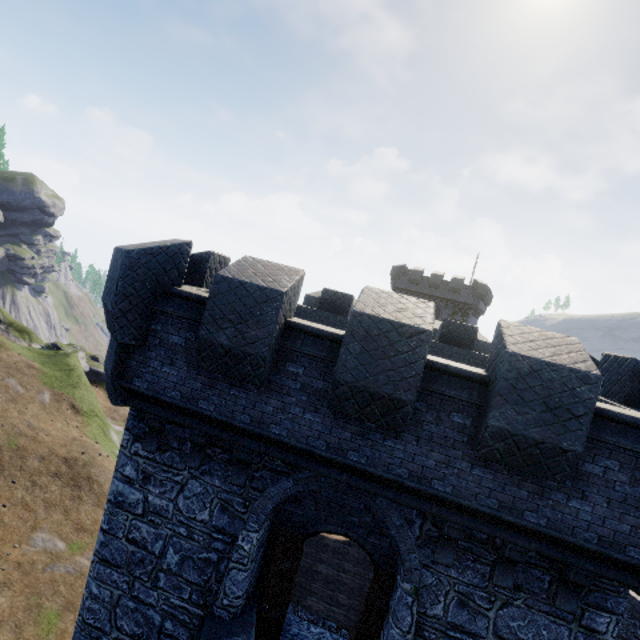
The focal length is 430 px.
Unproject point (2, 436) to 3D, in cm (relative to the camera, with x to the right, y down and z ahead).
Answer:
(-2193, 807, 2844)

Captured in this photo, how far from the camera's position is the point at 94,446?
32.0m

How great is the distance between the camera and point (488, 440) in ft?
22.8

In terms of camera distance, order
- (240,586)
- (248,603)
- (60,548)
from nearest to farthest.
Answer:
(240,586) < (248,603) < (60,548)

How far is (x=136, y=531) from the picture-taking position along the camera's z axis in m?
8.97

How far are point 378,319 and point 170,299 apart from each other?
4.16 m

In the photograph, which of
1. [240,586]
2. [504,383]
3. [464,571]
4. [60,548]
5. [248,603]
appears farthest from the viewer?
[60,548]

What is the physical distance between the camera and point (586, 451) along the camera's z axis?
23.2 feet

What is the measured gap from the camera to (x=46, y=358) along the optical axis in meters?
41.7

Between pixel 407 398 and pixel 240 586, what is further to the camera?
pixel 240 586

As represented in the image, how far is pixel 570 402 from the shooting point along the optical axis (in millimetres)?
6646

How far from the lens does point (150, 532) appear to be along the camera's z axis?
29.3ft

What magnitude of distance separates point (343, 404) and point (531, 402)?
290cm

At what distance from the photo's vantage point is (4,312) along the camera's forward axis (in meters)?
51.5

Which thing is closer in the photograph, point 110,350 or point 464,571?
point 464,571

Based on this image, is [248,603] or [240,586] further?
[248,603]

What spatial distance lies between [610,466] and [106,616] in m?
10.2

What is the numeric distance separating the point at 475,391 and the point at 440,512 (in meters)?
2.18

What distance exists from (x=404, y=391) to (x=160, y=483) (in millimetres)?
5545

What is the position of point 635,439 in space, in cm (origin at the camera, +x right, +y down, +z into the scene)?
(486, 185, 694)

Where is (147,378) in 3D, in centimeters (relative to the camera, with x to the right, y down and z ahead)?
(-347, 117, 840)

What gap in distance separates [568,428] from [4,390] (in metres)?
39.4

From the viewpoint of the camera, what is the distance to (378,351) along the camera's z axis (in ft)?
23.3
